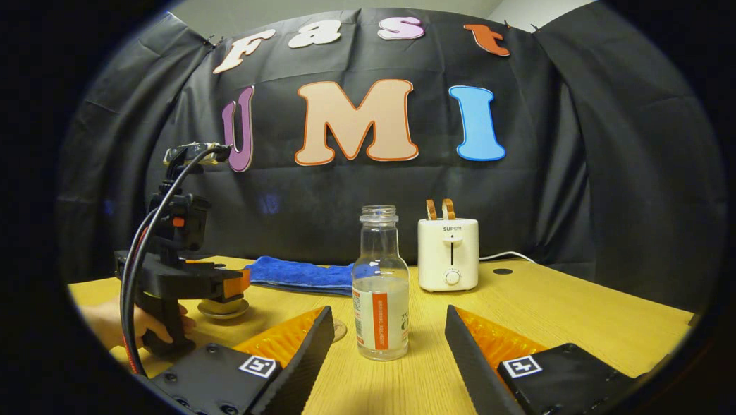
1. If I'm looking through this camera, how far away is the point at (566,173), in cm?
58.0
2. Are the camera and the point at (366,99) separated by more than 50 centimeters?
Yep.
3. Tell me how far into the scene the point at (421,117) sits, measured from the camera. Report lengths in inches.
26.1
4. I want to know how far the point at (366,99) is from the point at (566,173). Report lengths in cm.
78.2
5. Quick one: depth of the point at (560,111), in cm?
58.3
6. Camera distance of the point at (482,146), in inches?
25.5
